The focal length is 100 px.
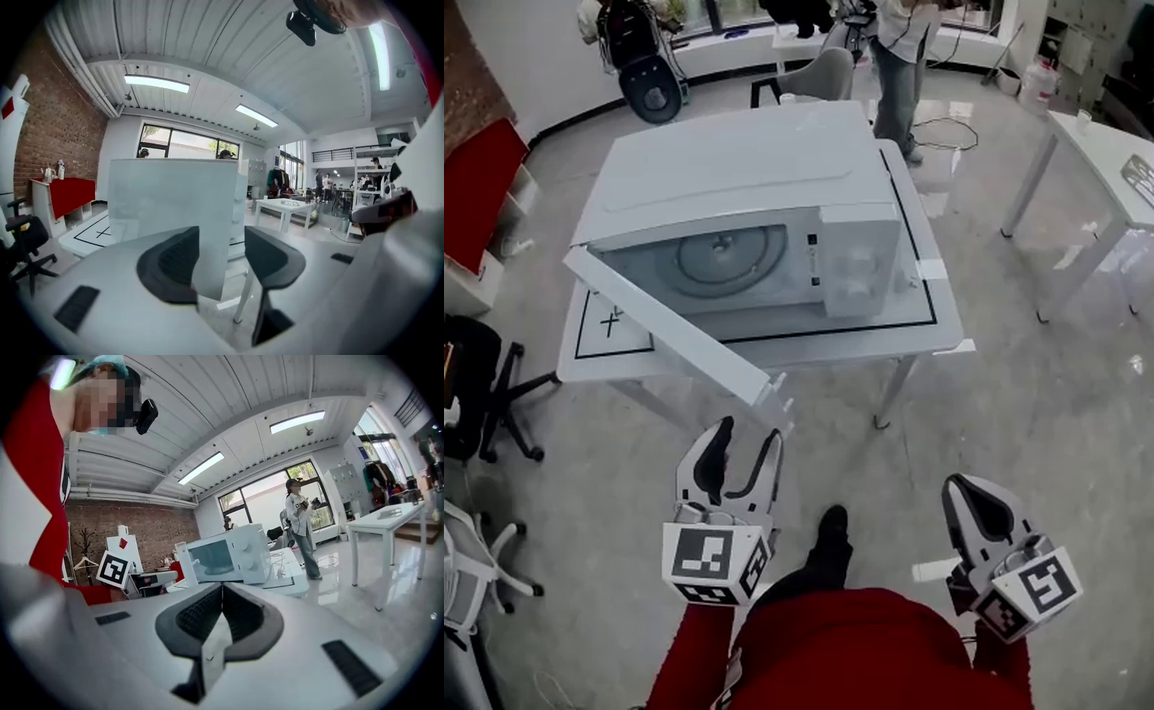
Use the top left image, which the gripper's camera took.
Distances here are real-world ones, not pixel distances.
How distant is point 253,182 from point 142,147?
358.2 centimetres

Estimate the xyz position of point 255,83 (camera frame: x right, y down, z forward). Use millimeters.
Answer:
(591, -1700, 1468)

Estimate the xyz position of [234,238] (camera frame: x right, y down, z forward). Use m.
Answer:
(0.044, 0.230, 0.352)

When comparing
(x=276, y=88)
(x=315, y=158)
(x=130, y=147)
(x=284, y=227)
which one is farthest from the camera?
(x=315, y=158)

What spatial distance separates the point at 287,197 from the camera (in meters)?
3.26

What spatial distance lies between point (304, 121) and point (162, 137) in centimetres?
408.3

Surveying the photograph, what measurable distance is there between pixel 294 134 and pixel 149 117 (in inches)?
175.99

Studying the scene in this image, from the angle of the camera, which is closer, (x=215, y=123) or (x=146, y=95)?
(x=146, y=95)

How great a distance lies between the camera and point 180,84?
1253mm

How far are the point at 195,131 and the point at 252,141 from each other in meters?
2.13

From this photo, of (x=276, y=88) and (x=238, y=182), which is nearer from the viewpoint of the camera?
(x=238, y=182)

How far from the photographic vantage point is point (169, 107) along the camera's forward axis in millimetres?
2313

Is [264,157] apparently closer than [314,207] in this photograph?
No

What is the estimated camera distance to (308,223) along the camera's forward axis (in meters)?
1.30

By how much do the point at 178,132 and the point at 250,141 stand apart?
8.259ft

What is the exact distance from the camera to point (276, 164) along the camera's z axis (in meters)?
4.04

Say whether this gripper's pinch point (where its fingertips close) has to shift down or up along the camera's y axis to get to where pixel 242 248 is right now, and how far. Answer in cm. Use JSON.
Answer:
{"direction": "down", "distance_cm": 17.9}

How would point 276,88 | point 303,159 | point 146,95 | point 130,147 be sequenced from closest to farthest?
point 276,88, point 146,95, point 130,147, point 303,159

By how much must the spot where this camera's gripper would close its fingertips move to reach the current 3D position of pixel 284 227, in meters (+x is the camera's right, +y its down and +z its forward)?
(0.704, 0.537, 0.925)

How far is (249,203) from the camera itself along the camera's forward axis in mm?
3451

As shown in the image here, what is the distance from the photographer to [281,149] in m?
4.15

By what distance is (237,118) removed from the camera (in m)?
2.78

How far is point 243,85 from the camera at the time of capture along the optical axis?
1.49m

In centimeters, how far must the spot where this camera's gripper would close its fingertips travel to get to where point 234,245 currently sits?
27.1

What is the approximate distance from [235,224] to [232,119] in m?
3.13

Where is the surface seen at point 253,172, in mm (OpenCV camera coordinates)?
(1002, -122, 3343)

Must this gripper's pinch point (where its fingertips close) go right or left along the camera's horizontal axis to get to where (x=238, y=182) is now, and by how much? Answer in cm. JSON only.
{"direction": "right", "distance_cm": 4.6}
